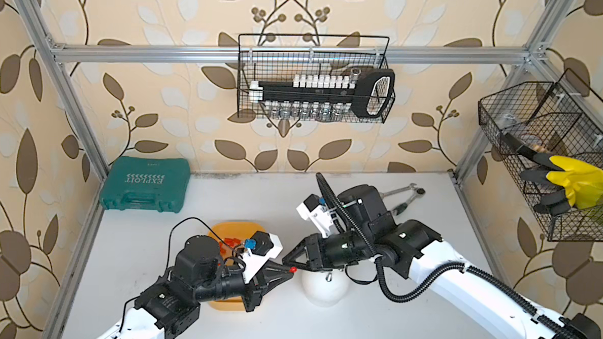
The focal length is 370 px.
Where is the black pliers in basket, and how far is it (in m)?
(554, 205), 0.652 m
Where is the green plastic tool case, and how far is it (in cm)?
(163, 184), 113.4 cm
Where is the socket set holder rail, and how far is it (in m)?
(370, 92), 0.850 m
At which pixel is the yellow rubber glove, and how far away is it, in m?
(584, 185), 0.699 m
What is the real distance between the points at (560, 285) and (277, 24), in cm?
90.0
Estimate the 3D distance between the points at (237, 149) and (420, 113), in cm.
56.0
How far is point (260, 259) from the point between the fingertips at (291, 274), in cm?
11.4
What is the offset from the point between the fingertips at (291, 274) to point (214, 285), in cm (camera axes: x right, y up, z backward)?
-13.4, -0.5, 8.3
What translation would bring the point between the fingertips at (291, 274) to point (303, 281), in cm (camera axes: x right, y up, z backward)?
4.7, -5.3, -20.8
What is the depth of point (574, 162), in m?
0.68
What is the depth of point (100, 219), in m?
1.12
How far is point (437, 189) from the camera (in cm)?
119.7
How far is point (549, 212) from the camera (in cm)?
64.9
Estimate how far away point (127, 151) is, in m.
1.21
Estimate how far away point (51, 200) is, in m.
0.98
